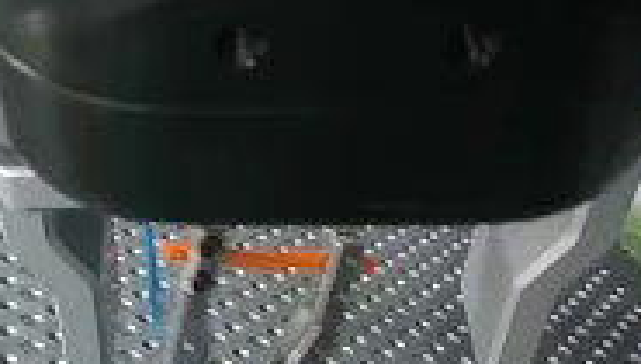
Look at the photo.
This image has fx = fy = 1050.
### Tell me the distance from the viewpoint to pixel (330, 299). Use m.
0.189

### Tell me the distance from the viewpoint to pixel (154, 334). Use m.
0.445

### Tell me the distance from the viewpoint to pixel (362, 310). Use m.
0.512

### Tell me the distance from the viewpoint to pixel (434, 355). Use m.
0.491

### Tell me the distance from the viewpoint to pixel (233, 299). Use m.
0.488

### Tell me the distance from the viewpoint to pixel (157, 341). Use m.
0.441

